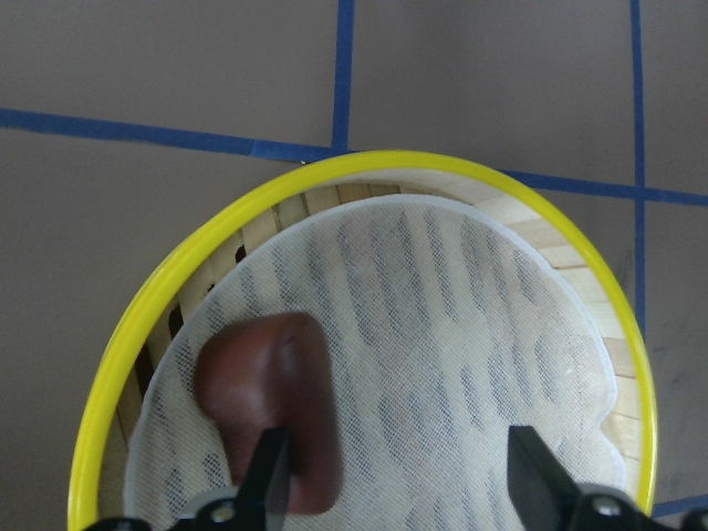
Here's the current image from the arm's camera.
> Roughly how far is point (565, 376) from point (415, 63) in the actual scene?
206 millimeters.
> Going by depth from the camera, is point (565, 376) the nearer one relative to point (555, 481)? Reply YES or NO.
NO.
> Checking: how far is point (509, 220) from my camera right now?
224 millimeters.
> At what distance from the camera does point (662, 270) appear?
392 millimeters.
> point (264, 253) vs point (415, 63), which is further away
Point (415, 63).
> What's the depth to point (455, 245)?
225 millimeters.
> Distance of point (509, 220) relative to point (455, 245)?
26 millimeters.
